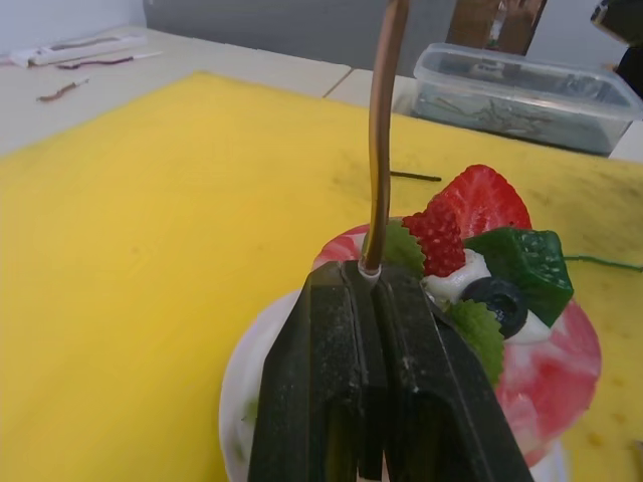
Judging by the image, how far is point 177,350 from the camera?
0.161 metres

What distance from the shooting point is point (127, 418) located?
0.139 meters

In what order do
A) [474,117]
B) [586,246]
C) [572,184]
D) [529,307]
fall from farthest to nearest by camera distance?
[474,117], [572,184], [586,246], [529,307]

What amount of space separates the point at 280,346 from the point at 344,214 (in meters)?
0.187

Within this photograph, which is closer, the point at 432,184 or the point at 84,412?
the point at 84,412

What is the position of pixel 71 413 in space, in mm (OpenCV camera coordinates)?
(-89, 60, 138)

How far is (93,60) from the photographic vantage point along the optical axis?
47.8 centimetres

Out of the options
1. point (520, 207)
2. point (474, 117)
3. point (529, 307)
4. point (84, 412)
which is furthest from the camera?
point (474, 117)

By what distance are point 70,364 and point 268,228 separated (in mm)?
117

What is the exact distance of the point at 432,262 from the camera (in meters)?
0.087

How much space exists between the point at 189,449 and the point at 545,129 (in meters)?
0.395

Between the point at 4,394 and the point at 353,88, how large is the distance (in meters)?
0.451

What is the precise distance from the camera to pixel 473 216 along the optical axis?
0.105 metres

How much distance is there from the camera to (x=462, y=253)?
0.298 ft

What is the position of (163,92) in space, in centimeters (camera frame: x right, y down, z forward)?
(-15.3, -14.4, 37.5)

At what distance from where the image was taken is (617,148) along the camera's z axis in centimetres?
39.2

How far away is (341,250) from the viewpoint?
0.406 feet

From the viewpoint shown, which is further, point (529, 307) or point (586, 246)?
point (586, 246)

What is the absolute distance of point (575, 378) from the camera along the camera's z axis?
90mm

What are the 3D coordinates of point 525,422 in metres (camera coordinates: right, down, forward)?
(0.044, 0.039, 0.085)

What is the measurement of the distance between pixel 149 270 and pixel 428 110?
1.034 feet

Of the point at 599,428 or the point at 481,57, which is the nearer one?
the point at 599,428

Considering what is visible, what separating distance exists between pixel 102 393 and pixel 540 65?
1.647ft
